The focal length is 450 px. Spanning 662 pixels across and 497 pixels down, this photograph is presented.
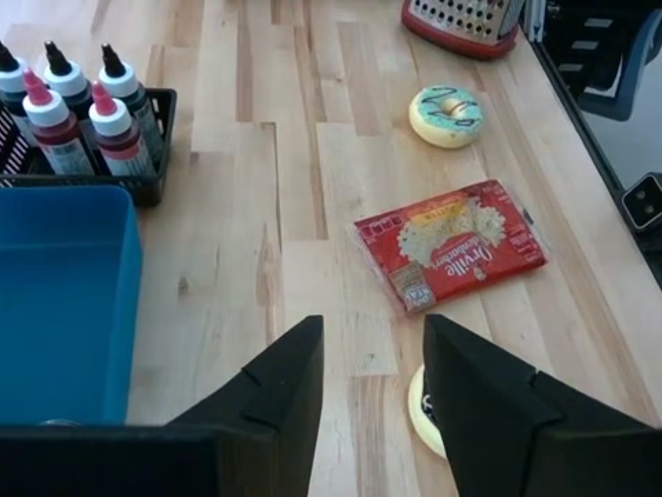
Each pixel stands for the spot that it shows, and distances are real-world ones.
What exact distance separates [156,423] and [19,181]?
0.22 m

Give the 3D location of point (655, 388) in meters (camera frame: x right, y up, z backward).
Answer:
(0.273, -0.118, -0.367)

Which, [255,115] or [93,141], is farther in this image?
[255,115]

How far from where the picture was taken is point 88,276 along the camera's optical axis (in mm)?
372

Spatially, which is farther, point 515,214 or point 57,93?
point 515,214

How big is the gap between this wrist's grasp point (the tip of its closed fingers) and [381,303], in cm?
28.0

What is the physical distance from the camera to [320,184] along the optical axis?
45.1cm

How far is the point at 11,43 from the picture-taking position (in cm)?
51.5

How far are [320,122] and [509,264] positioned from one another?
25.2cm

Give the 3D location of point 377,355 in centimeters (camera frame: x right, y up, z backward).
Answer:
(3.8, -8.6, -36.0)

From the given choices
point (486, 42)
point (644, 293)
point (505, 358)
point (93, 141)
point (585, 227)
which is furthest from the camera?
point (486, 42)

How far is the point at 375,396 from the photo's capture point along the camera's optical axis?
1.124ft

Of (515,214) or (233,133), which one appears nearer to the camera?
(515,214)

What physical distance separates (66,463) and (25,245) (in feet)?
1.37

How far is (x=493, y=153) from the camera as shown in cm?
49.9

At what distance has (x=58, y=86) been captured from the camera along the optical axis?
0.35 m

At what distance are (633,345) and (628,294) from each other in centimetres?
5.2

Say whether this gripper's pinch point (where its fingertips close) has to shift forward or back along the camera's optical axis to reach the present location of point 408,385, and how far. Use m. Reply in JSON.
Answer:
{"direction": "forward", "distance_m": 0.240}

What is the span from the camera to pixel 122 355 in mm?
303

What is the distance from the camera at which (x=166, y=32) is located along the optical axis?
0.56 metres

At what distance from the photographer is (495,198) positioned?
17.34 inches

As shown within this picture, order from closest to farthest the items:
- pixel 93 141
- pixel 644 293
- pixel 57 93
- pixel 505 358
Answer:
pixel 505 358
pixel 57 93
pixel 93 141
pixel 644 293

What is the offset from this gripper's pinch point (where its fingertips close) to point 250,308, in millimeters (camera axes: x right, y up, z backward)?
(-78, -30, -263)

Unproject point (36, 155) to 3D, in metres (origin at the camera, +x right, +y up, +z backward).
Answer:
(-0.279, 0.088, -0.423)

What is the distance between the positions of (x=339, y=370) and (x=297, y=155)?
23.0cm

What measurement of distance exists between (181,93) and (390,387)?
38.5cm

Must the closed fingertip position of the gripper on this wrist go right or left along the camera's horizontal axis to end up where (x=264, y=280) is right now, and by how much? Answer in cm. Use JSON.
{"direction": "left", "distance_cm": 6.9}
